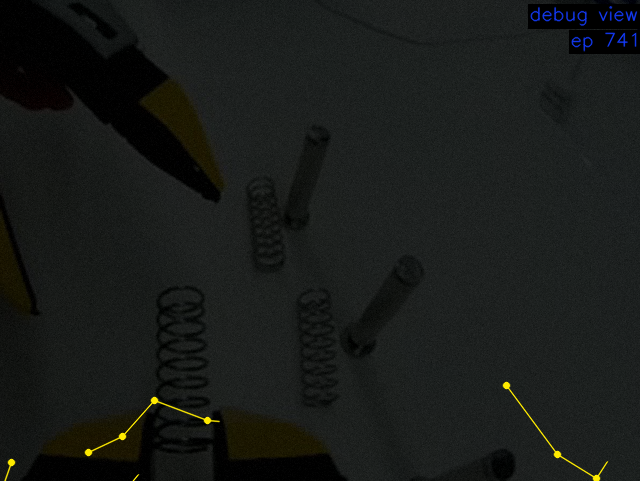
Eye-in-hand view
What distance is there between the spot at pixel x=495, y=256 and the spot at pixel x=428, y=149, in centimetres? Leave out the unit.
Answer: 9.7
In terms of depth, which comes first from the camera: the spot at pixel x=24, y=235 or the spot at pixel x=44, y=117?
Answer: spot at pixel x=24, y=235
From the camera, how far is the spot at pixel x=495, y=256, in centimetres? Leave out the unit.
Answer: 27.0
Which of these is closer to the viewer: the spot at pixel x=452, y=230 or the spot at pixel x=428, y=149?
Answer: spot at pixel x=452, y=230
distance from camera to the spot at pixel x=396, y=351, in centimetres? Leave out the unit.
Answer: 21.0
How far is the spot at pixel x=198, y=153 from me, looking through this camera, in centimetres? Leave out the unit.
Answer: 15.9
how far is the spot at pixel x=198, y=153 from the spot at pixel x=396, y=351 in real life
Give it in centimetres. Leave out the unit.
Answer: 12.8
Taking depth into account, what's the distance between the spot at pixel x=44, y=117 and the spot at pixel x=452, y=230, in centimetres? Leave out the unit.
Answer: 27.2
